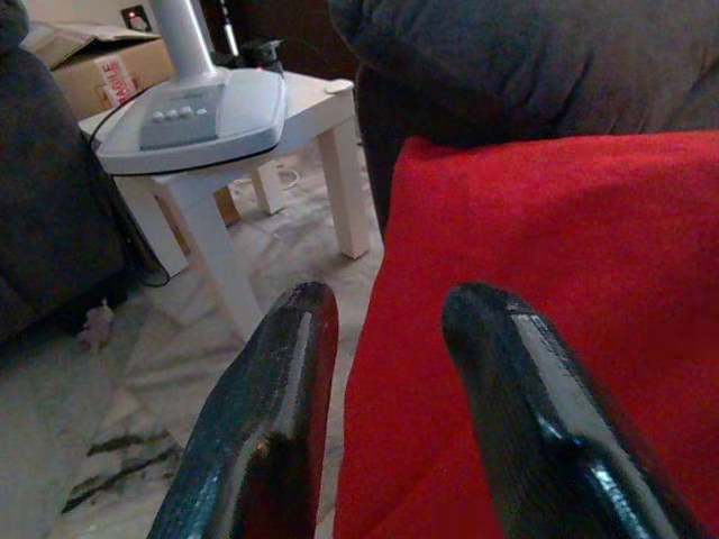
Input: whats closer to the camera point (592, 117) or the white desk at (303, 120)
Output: Point (592, 117).
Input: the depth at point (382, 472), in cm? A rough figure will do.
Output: 30 centimeters.
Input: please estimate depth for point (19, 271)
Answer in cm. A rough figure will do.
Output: 74 centimeters.
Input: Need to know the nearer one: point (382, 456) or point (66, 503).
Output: Point (382, 456).
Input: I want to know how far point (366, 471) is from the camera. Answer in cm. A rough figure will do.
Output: 31 centimeters.
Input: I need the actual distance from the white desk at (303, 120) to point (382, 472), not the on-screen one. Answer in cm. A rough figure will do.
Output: 53 centimeters.
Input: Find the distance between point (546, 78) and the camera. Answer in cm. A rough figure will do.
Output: 27 centimeters.
